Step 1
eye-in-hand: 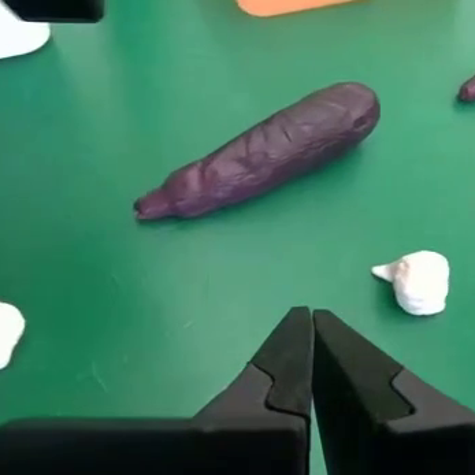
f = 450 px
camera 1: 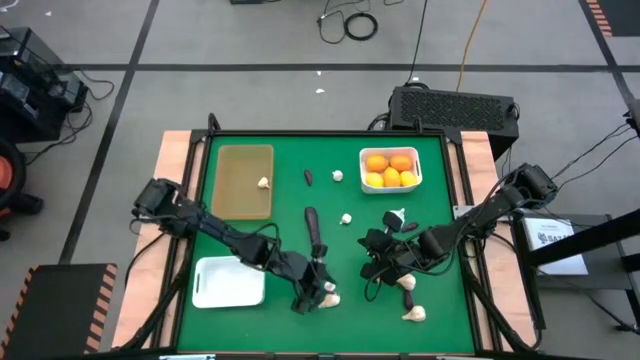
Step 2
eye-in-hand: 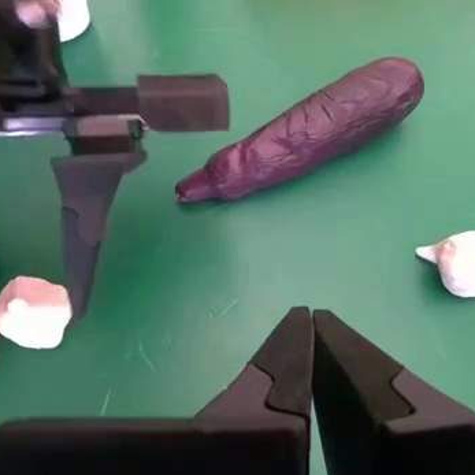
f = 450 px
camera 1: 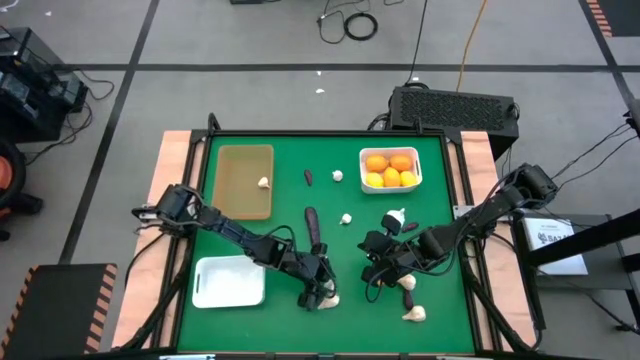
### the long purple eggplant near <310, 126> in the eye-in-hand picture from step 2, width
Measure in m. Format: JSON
{"value_m": 0.036}

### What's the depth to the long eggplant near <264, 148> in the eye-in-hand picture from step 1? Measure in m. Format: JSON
{"value_m": 0.248}

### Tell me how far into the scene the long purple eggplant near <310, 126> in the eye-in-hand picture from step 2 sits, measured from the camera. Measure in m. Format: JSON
{"value_m": 0.244}

